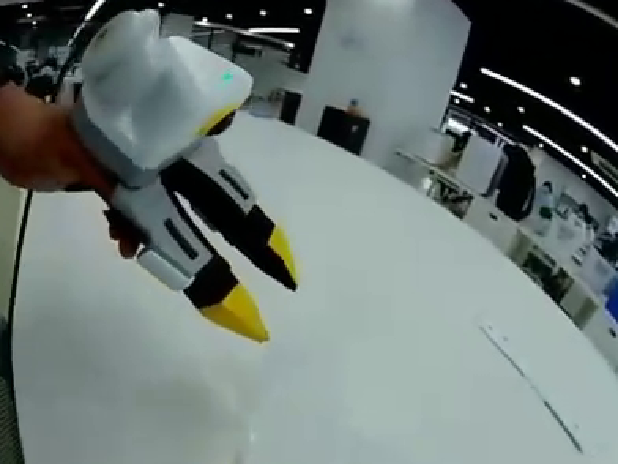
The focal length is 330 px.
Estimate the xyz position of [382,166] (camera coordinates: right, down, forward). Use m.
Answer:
(0.589, -0.529, 2.573)

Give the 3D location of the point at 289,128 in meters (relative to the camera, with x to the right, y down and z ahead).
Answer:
(-0.072, -0.480, 1.492)

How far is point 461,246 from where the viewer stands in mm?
801

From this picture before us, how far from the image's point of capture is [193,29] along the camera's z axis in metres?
5.053

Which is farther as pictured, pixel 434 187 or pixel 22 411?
pixel 434 187

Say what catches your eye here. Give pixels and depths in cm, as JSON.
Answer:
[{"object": "bag", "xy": [243, 420], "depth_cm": 20.6}, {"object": "white pillar", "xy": [383, 49], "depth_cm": 226.6}]

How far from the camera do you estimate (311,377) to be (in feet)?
0.873

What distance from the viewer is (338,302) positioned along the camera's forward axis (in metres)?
0.382

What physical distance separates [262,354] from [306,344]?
1.90 inches

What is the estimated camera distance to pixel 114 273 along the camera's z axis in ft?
0.960

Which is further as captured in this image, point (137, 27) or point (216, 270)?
point (216, 270)

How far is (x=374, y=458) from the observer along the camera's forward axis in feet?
0.699

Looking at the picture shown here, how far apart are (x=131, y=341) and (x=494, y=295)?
0.662m

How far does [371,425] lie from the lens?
24.1cm

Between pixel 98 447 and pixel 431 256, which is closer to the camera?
pixel 98 447

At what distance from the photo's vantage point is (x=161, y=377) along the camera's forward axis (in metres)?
0.211

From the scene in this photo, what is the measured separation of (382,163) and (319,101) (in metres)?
0.710

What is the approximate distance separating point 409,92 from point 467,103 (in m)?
3.412
